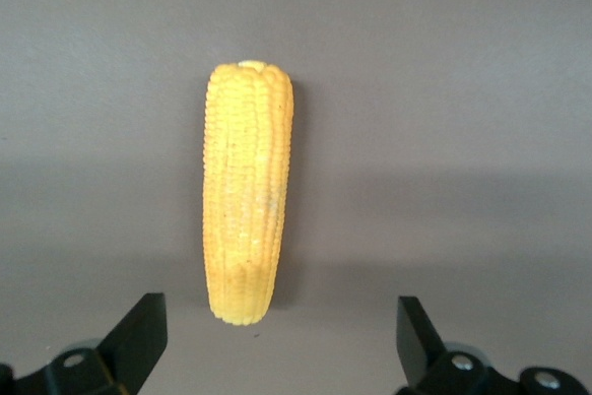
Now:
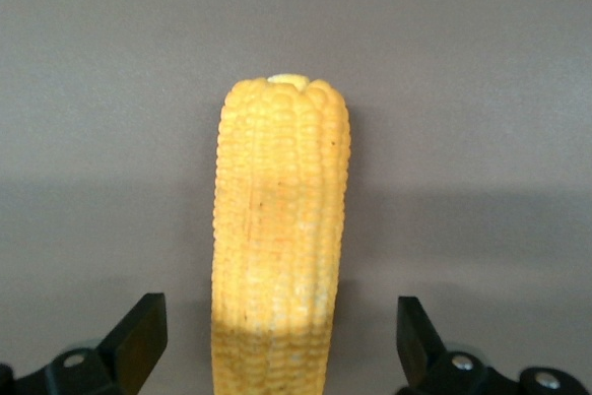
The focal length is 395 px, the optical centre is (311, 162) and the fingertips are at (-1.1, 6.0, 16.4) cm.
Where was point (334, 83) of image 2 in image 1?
[285, 65]
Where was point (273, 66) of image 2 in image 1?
[245, 51]
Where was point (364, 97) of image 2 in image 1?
[308, 76]
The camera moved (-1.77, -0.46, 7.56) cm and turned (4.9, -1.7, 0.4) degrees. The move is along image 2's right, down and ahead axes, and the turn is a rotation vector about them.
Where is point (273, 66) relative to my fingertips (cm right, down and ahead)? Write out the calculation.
Match in image 1: (245, 51)
Lens distortion: small
Without the rotation = (245, 51) rotated by (-4.9, 1.7, -0.4) degrees = (258, 87)
Shift in y = 87 − 66 = 21 px
Pixels from centre = 87 − 162 = -75 px
Depth = (focal length × move down − pixels from centre × move ahead) ÷ shift = (395 × (-0.46) − (-75) × 7.56) ÷ 21 = (-181.7 − (-567)) ÷ 21 = 385.3 ÷ 21 = 18.3 cm
Right of the camera = (x − centre x) × depth ÷ focal length = (273 − 311) × 18.3 ÷ 395 = -1.8 cm
Down from the camera = (y − centre y) × depth ÷ focal length = (66 − 162) × 18.3 ÷ 395 = -4.4 cm
From the fingertips = (right, down, depth) − fingertips = (-1.8, -4.4, 18.3) − (-1.1, 6.0, 16.4) = (-0.7, -10.4, 1.9) cm
Is that point where the fingertips would close? no
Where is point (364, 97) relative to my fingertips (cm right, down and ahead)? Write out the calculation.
Match in image 1: (308, 76)
Lens distortion: small
Without the rotation = (308, 76) rotated by (-4.9, 1.7, -0.4) degrees = (319, 111)
Shift in x = 319 − 364 = -45 px
Pixels from centre = 319 − 311 = 8 px
Depth = (focal length × move right − pixels from centre × move ahead) ÷ shift = (395 × (-1.77) − 8 × 7.56) ÷ (-45) = (-699.15 − 60.48) ÷ (-45) = -759.63 ÷ (-45) = 16.9 cm
Right of the camera = (x − centre x) × depth ÷ focal length = (364 − 311) × 16.9 ÷ 395 = 2.3 cm
Down from the camera = (y − centre y) × depth ÷ focal length = (97 − 162) × 16.9 ÷ 395 = -2.8 cm
From the fingertips = (right, down, depth) − fingertips = (2.3, -2.8, 16.9) − (-1.1, 6.0, 16.4) = (3.4, -8.8, 0.5) cm
Is that point where the fingertips would close? no
